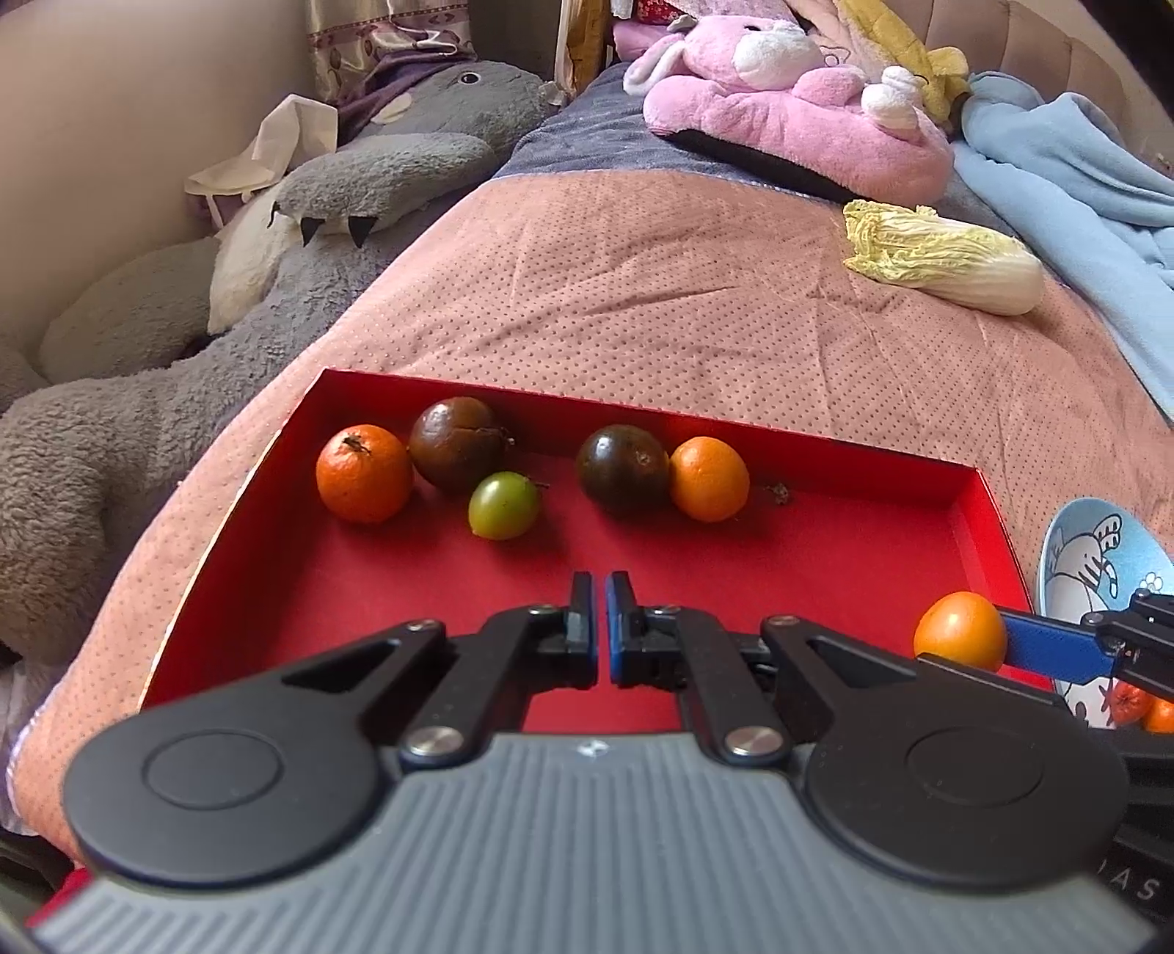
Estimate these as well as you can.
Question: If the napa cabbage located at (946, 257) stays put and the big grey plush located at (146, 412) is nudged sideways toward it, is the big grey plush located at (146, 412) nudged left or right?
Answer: right

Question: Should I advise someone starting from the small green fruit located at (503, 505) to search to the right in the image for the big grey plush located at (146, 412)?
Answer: no

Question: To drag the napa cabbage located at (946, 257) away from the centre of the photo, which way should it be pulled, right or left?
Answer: right

